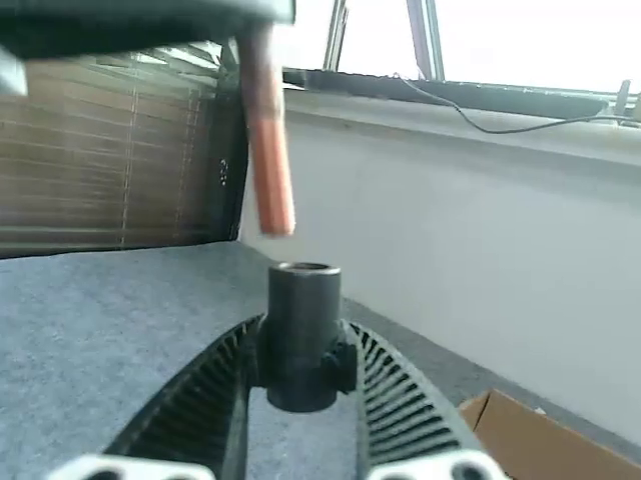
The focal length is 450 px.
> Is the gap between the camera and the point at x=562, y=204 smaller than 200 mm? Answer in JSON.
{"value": false}
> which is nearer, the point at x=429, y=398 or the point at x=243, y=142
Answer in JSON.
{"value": "point at x=429, y=398"}
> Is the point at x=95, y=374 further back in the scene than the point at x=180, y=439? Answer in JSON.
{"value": true}
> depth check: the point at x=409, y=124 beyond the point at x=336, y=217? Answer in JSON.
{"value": false}
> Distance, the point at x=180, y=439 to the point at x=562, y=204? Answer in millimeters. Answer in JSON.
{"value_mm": 441}
